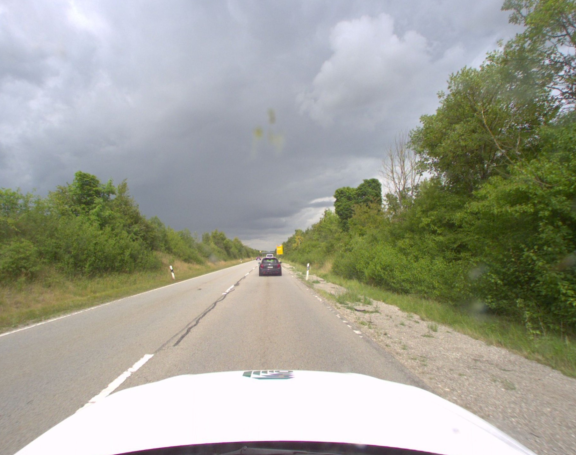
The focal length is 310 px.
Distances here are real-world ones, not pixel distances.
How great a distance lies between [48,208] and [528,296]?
72.2 feet

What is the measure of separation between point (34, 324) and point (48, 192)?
18882 millimetres

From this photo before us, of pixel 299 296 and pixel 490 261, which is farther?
pixel 299 296

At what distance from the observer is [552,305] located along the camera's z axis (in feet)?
20.7

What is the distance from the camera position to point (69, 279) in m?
14.5

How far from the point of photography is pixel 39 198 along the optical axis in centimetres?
1664

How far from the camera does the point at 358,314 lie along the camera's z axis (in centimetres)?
803

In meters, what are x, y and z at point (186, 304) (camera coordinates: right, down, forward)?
(-3.33, 2.47, 9.64)

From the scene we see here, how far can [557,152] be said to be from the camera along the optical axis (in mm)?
7370

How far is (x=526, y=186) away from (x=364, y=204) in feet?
65.2

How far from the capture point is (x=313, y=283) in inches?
685

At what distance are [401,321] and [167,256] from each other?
31176mm

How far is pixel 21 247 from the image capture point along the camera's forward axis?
11898 mm

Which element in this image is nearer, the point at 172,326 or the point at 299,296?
the point at 172,326

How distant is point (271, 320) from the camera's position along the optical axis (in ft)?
23.6

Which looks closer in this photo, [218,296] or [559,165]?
[559,165]

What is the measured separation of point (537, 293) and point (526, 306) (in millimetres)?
319

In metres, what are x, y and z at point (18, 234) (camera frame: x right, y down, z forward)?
(-14.16, 0.34, 15.08)

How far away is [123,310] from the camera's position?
8488mm

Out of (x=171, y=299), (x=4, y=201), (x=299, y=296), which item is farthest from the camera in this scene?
(x=4, y=201)

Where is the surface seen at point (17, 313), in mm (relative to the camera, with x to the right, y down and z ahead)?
(-7888, 2455, 8185)

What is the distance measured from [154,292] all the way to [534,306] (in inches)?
493

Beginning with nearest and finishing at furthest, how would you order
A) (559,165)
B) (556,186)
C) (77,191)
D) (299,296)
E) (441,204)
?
(556,186)
(559,165)
(299,296)
(441,204)
(77,191)
